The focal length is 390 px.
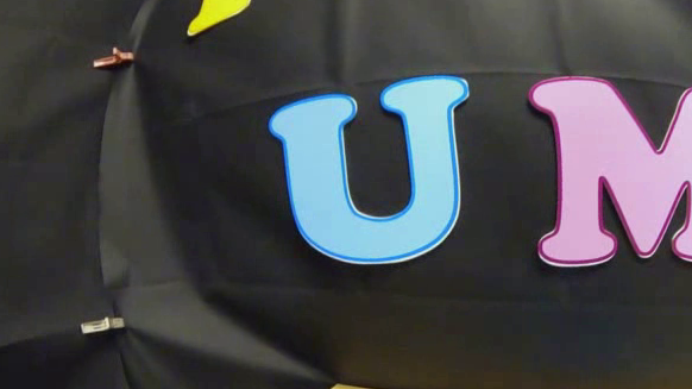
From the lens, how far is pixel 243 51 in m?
0.717

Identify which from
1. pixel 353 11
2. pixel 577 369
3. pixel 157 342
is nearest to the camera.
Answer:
pixel 577 369

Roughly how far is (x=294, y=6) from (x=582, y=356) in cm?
89.6

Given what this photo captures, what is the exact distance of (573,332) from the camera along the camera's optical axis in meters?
0.479

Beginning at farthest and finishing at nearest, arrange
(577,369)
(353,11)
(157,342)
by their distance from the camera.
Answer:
(157,342), (353,11), (577,369)

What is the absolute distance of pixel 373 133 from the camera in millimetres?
588

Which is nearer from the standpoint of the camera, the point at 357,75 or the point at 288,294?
the point at 357,75

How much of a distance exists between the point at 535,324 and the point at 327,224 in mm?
385

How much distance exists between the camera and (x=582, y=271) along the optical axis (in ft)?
1.518

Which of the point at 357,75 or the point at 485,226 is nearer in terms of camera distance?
the point at 485,226

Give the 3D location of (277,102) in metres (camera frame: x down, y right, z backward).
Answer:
(-0.190, -0.127, -0.668)

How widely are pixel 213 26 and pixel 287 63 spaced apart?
11.43 inches

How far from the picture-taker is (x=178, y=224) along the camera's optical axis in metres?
0.775

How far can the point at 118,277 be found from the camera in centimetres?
70.5

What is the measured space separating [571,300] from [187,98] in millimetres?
871

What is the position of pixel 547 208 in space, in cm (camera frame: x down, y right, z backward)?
(1.3, 27.9, -48.0)

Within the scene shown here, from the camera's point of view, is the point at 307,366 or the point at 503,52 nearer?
the point at 503,52

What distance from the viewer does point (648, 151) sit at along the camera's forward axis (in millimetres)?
407

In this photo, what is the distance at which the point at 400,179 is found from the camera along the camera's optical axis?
0.569 m

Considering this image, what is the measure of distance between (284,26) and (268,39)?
0.139ft

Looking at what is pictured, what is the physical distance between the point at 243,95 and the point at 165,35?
42.5 centimetres

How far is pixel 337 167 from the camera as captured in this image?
0.612m

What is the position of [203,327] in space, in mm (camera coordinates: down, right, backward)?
(300, -318, -734)
